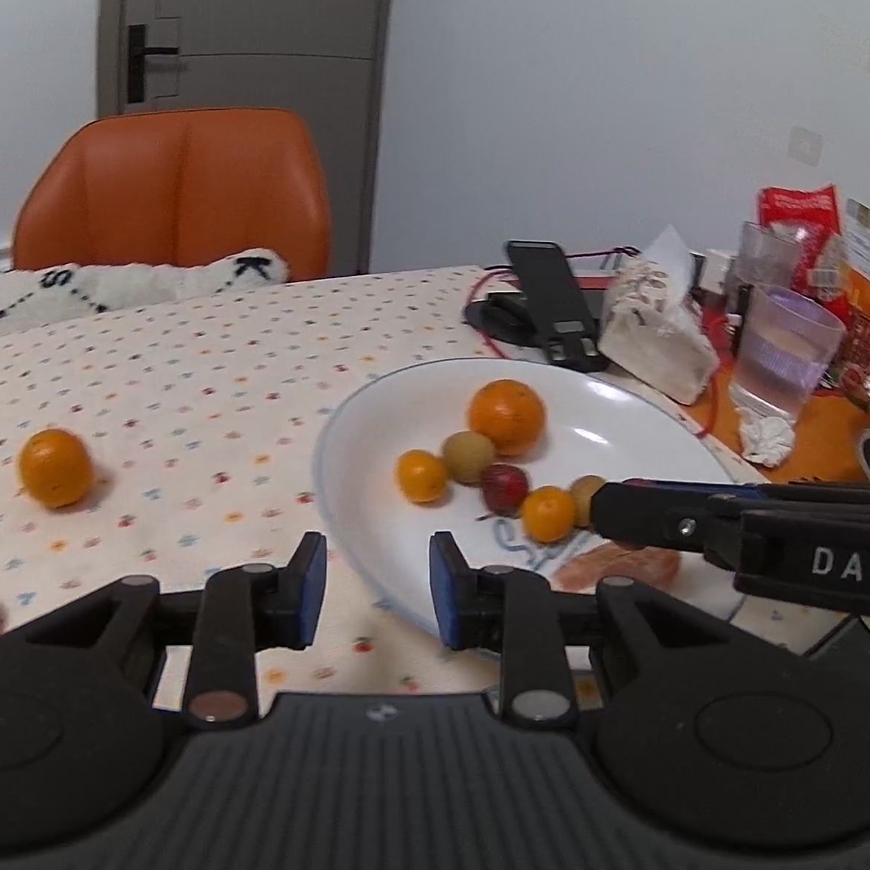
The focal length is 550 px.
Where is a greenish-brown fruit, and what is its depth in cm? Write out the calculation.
Position in the image: (469, 457)
Endpoints: (449, 475), (482, 434)
Apparent span = sqrt((482 - 449)^2 + (475 - 434)^2) = 53 px
Actual span ≈ 2.6 cm
Distance from the camera = focal length * actual span / apparent span = 550 * 2.6 / 53 = 27.0 cm
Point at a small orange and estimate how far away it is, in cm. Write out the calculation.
Position in the image: (421, 475)
Endpoints: (413, 450), (429, 503)
Apparent span = sqrt((429 - 413)^2 + (503 - 450)^2) = 55 px
Actual span ≈ 2.6 cm
Distance from the camera = focal length * actual span / apparent span = 550 * 2.6 / 55 = 26.0 cm
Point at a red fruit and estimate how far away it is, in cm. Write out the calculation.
Position in the image: (505, 486)
Endpoints: (490, 511), (514, 465)
Apparent span = sqrt((514 - 490)^2 + (511 - 465)^2) = 52 px
Actual span ≈ 2.4 cm
Distance from the camera = focal length * actual span / apparent span = 550 * 2.4 / 52 = 25.4 cm
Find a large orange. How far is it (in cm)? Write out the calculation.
Position in the image: (506, 415)
Endpoints: (480, 388), (538, 443)
Apparent span = sqrt((538 - 480)^2 + (443 - 388)^2) = 80 px
Actual span ≈ 4.2 cm
Distance from the camera = focal length * actual span / apparent span = 550 * 4.2 / 80 = 28.9 cm
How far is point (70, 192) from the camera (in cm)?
65.2
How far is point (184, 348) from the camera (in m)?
0.383
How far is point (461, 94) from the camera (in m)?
1.233
